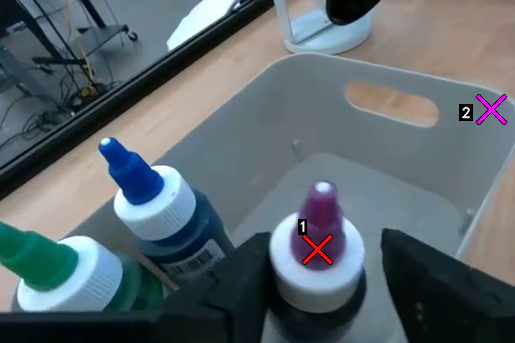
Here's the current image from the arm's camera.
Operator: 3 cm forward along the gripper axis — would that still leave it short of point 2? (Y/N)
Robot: Y.
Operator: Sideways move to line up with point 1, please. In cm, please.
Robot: 0.4 cm left.
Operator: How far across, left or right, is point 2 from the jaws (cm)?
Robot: 8.2 cm right.
